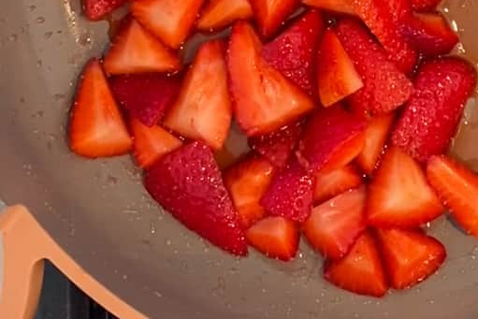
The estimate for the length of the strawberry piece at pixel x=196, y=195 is 0.04 m.
